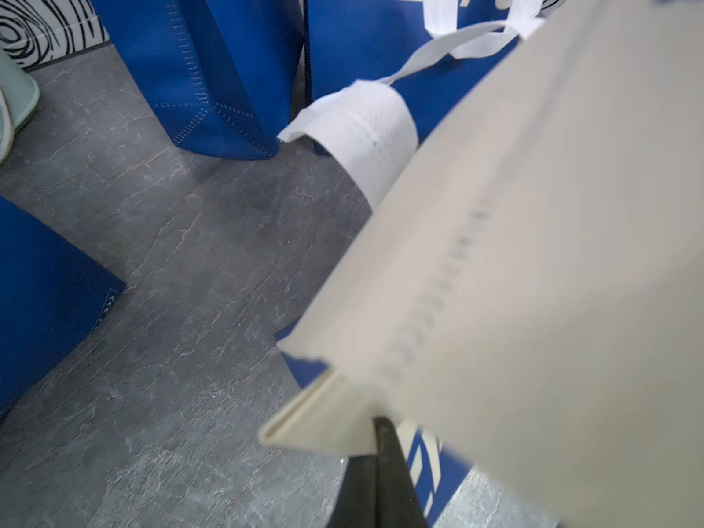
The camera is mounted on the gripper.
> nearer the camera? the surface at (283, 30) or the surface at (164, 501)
surface at (164, 501)
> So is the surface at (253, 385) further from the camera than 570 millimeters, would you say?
Nope.
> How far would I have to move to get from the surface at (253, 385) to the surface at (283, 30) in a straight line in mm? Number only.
317
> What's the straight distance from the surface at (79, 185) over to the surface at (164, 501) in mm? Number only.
297
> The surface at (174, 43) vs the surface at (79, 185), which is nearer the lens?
surface at (174, 43)
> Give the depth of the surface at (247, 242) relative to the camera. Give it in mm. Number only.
323
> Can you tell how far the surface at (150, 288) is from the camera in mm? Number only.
300
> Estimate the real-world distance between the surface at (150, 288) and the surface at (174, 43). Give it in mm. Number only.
202
